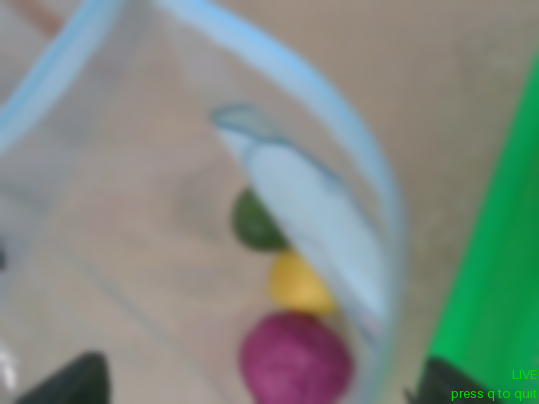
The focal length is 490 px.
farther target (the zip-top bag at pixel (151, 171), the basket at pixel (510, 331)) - the zip-top bag
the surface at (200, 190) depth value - 549 millimeters
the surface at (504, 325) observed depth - 322 millimeters
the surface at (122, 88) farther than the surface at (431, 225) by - 272 millimeters
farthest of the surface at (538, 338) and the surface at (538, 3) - the surface at (538, 3)
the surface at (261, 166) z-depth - 221 millimeters
